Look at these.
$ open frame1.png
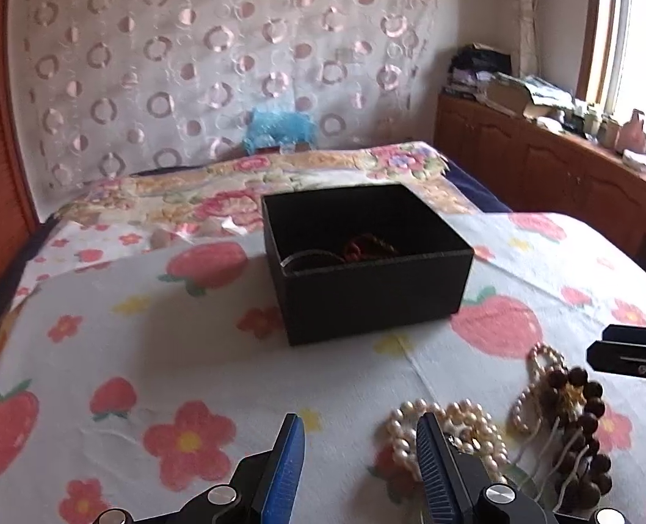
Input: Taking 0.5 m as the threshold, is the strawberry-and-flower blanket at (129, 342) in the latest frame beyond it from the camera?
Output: no
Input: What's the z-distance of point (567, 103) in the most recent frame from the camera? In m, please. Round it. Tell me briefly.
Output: Approximately 1.45 m.
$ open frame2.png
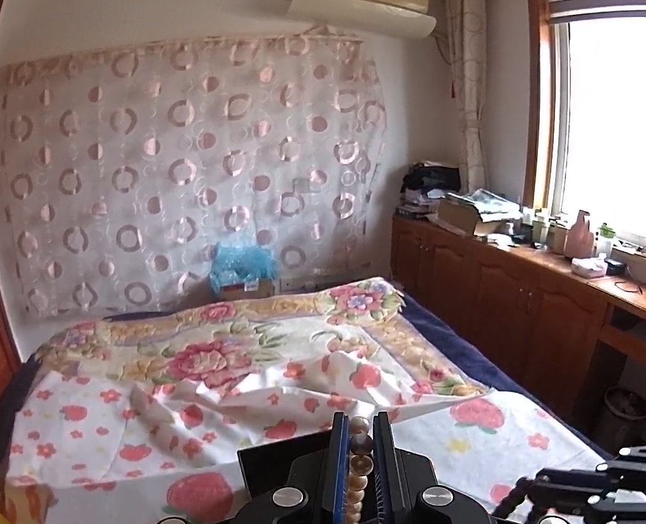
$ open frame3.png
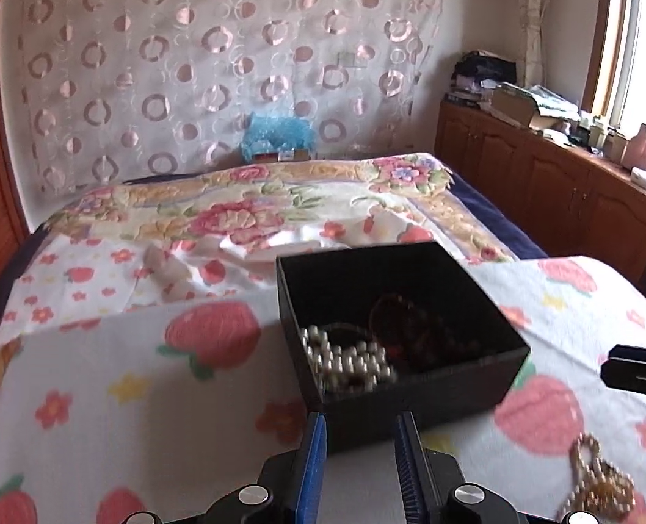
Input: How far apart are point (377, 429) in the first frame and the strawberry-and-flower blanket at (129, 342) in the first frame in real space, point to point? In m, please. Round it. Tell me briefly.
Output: approx 0.18 m
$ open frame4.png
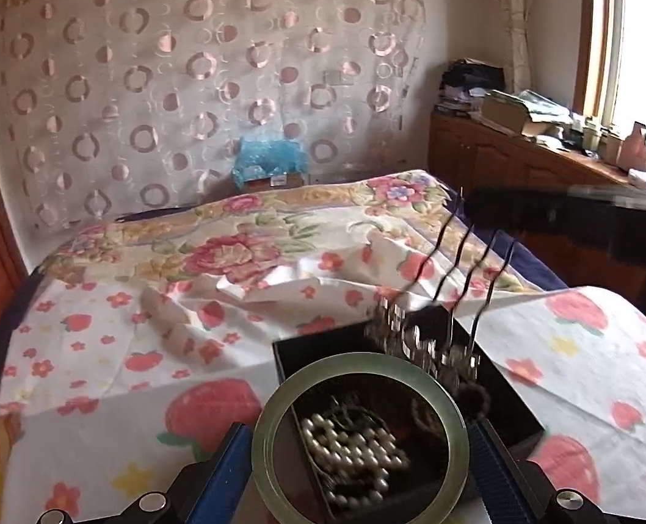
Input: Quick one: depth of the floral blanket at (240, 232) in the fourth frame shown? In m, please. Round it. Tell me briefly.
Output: About 1.15 m.
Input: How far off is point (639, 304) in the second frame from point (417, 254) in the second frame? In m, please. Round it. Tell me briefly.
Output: Estimated: 1.38 m.
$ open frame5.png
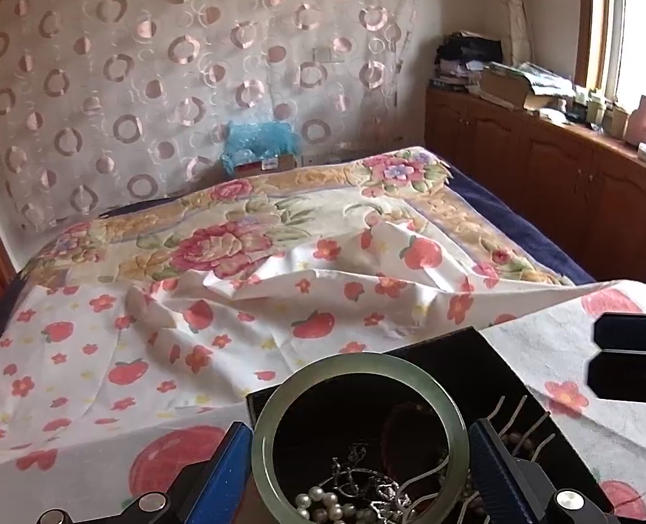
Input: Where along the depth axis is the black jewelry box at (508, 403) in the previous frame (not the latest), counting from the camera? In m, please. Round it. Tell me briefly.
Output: 0.19 m or so.
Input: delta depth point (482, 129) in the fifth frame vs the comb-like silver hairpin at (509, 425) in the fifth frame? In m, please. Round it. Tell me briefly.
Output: 1.51 m more distance.
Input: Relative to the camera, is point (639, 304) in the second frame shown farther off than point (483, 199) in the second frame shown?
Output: no
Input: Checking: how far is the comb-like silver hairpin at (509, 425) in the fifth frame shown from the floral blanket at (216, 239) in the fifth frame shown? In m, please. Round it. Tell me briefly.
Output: They're about 0.93 m apart.
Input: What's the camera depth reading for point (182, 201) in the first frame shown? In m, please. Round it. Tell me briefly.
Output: Around 1.16 m.
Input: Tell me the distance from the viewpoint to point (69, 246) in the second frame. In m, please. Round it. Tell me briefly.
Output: The depth is 1.74 m.
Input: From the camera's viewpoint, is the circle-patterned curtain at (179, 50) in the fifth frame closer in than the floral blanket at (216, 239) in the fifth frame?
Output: no
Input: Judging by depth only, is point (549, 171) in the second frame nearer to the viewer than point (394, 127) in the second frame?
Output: yes
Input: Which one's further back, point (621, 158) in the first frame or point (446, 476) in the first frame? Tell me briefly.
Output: Probably point (621, 158) in the first frame.
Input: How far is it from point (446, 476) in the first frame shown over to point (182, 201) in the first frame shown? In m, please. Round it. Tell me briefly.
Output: roughly 1.21 m
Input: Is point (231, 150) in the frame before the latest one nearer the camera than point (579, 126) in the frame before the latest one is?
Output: no
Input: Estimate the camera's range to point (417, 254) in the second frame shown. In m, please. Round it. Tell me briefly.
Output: About 2.22 m from the camera.
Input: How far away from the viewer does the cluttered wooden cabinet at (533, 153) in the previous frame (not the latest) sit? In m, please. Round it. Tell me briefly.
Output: It's 1.43 m away.
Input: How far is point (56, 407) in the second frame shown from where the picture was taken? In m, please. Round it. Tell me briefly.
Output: About 0.76 m from the camera.
